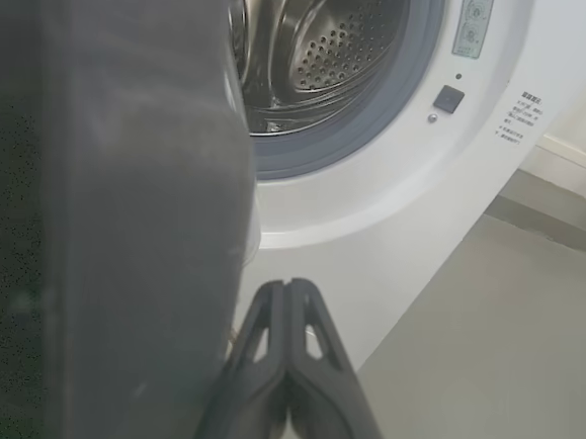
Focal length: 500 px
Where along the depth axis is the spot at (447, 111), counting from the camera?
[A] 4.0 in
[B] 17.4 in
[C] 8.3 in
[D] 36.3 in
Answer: B
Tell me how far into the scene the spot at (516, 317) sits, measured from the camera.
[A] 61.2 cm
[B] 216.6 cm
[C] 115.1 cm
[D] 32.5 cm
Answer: C
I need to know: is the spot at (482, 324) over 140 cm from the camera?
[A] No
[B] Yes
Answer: A
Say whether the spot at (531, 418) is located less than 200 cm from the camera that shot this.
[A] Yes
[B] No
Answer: A
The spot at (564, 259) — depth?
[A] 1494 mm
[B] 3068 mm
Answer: A
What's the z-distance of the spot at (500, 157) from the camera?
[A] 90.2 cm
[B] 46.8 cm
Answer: B
